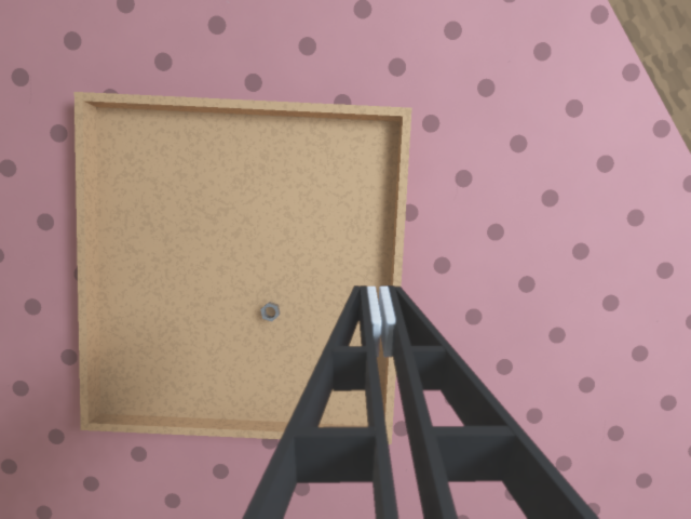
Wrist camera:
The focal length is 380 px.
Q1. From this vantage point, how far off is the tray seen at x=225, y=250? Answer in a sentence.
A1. The depth is 22.1cm.

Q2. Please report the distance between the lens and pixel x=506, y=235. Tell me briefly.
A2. 22.3cm from the camera.

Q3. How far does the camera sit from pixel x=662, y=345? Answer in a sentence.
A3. It's about 22.9cm away.

